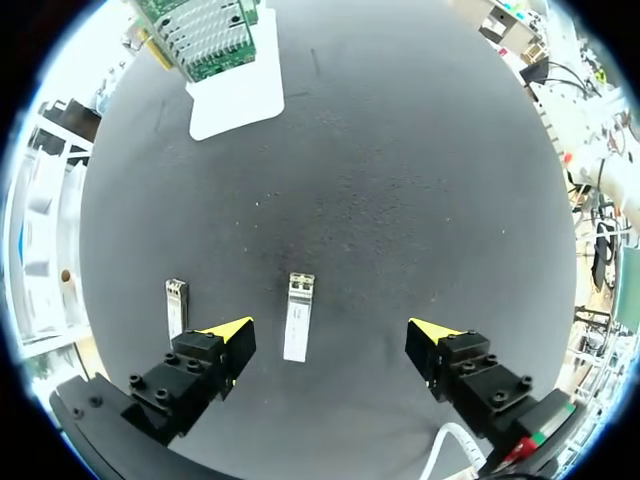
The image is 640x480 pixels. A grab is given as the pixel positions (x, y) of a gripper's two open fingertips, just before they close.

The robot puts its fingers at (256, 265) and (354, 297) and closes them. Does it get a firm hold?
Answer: Yes

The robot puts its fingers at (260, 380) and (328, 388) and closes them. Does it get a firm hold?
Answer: No

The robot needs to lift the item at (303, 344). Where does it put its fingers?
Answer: [[270, 315], [327, 322]]

